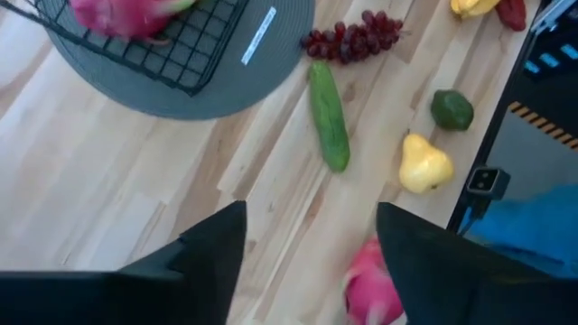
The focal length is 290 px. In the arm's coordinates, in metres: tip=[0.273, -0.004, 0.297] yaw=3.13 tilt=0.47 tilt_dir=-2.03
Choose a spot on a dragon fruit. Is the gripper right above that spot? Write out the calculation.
Dragon fruit: at (131, 19)
Going straight down, the gripper lands at: (251, 194)
Offset right in the image ≈ -0.140 m
Offset up in the image ≈ 0.195 m
Image right, in the arm's axes = (cos(yaw), sin(yaw)) = (cos(3.13), sin(3.13)) = (-1.000, 0.012)
Image up, in the arm's axes = (-sin(yaw), cos(yaw)) = (-0.012, -1.000)
Move = offset right · image right + offset up · image up = -0.140 · (-1.000, 0.012) + 0.195 · (-0.012, -1.000) = (0.138, -0.197) m
Target = tip + move = (0.273, -0.004) + (0.138, -0.197) = (0.411, -0.201) m
Length of the move = √(0.138² + (-0.197)²) = 0.241 m
Lined up (within 0.02 m)? 0.241 ≥ 0.02, so no
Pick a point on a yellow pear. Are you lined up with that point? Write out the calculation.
Yellow pear: at (426, 170)
Going straight down, the gripper lands at: (251, 194)
Offset right in the image ≈ 0.236 m
Offset up in the image ≈ 0.034 m
Image right, in the arm's axes = (cos(yaw), sin(yaw)) = (cos(3.13), sin(3.13)) = (-1.000, 0.012)
Image up, in the arm's axes = (-sin(yaw), cos(yaw)) = (-0.012, -1.000)
Move = offset right · image right + offset up · image up = 0.236 · (-1.000, 0.012) + 0.034 · (-0.012, -1.000) = (-0.236, -0.031) m
Target = tip + move = (0.273, -0.004) + (-0.236, -0.031) = (0.037, -0.035) m
Length of the move = √((-0.236)² + (-0.031)²) = 0.238 m
Lined up (within 0.02 m)? 0.238 ≥ 0.02, so no
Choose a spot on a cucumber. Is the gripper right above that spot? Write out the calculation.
Cucumber: at (326, 100)
Going straight down, the gripper lands at: (251, 194)
Offset right in the image ≈ 0.099 m
Offset up in the image ≈ 0.131 m
Image right, in the arm's axes = (cos(yaw), sin(yaw)) = (cos(3.13), sin(3.13)) = (-1.000, 0.012)
Image up, in the arm's axes = (-sin(yaw), cos(yaw)) = (-0.012, -1.000)
Move = offset right · image right + offset up · image up = 0.099 · (-1.000, 0.012) + 0.131 · (-0.012, -1.000) = (-0.101, -0.130) m
Target = tip + move = (0.273, -0.004) + (-0.101, -0.130) = (0.172, -0.134) m
Length of the move = √((-0.101)² + (-0.130)²) = 0.165 m
Lined up (within 0.02 m)? 0.165 ≥ 0.02, so no
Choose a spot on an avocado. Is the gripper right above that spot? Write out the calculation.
Avocado: at (452, 108)
Going straight down, the gripper lands at: (251, 194)
Offset right in the image ≈ 0.299 m
Offset up in the image ≈ 0.129 m
Image right, in the arm's axes = (cos(yaw), sin(yaw)) = (cos(3.13), sin(3.13)) = (-1.000, 0.012)
Image up, in the arm's axes = (-sin(yaw), cos(yaw)) = (-0.012, -1.000)
Move = offset right · image right + offset up · image up = 0.299 · (-1.000, 0.012) + 0.129 · (-0.012, -1.000) = (-0.301, -0.125) m
Target = tip + move = (0.273, -0.004) + (-0.301, -0.125) = (-0.028, -0.129) m
Length of the move = √((-0.301)² + (-0.125)²) = 0.326 m
Lined up (within 0.02 m)? 0.326 ≥ 0.02, so no
